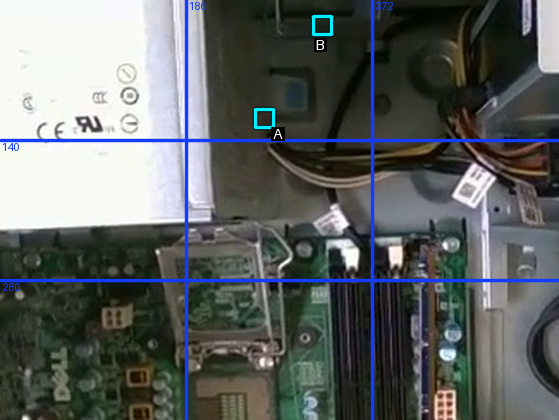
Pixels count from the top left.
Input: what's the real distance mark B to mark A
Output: 12.5 cm or so.
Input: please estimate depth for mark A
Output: Approximately 31.9 cm.
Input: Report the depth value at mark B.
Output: The depth is 19.6 cm.
